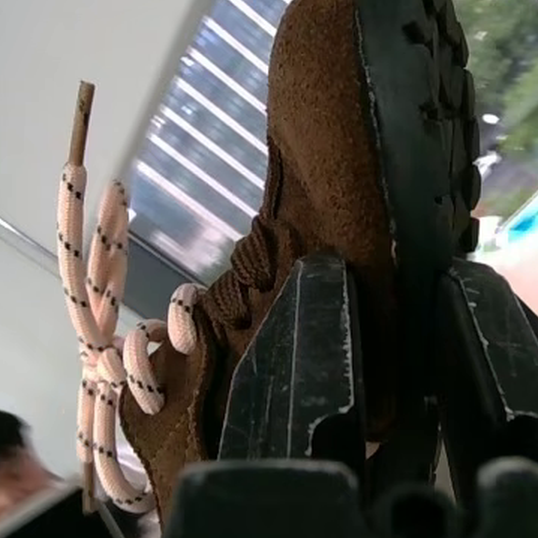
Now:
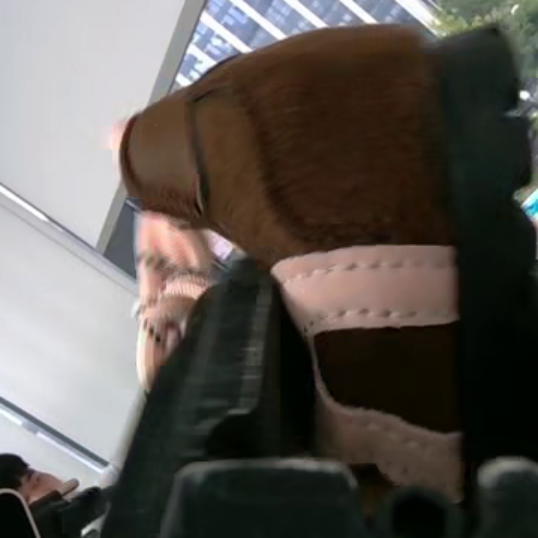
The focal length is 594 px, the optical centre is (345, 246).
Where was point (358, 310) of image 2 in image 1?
moved
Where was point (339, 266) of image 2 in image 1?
moved
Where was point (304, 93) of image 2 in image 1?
moved
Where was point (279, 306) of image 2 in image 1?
on the gripper
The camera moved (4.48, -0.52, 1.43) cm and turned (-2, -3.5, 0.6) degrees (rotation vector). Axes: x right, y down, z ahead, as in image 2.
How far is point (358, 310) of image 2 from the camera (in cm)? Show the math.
Same point in image 1: it moved, so can't triangulate
Estimated depth ≈ 7.4 cm
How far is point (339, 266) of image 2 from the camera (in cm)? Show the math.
Same point in image 1: it moved, so can't triangulate
Estimated depth ≈ 7.4 cm
